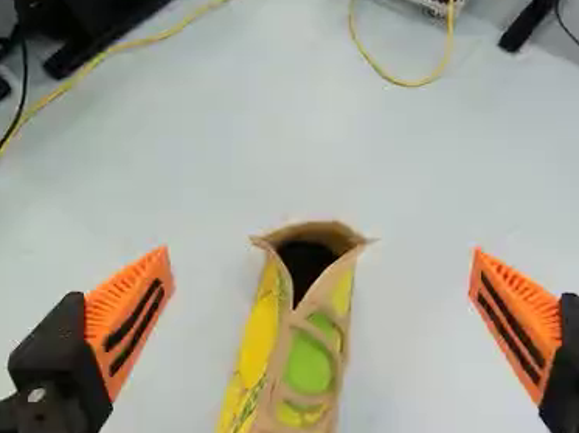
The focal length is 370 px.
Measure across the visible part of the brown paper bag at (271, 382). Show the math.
True size ~ 20.8 cm
Opposite edges: (233, 372), (338, 401)
Size in the image = sqrt((338 - 233)**2 + (401 - 372)**2) = 109 px
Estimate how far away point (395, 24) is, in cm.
125.5
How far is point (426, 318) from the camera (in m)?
0.83
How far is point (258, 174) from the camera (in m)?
1.01
